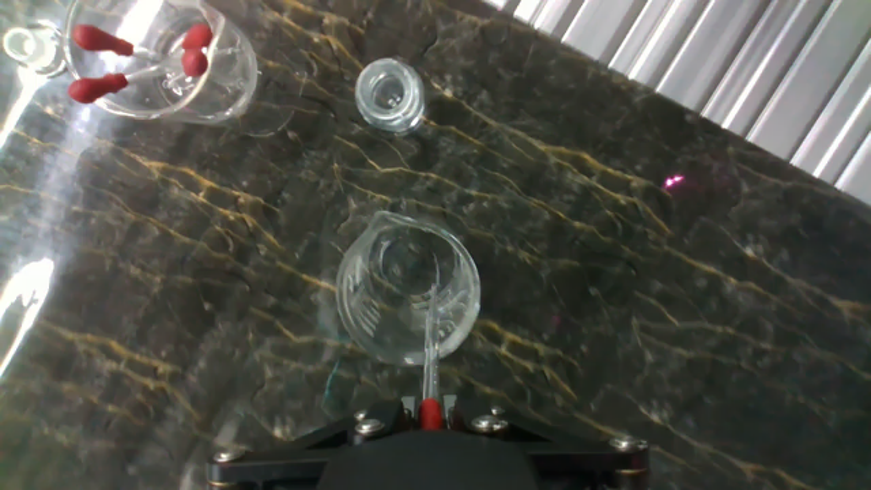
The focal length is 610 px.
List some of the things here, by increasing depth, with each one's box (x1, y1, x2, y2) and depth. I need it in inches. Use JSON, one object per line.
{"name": "small clear glass bottle", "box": [355, 59, 425, 133], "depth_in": 15.7}
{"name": "clear glass beaker", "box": [336, 211, 480, 365], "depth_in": 18.1}

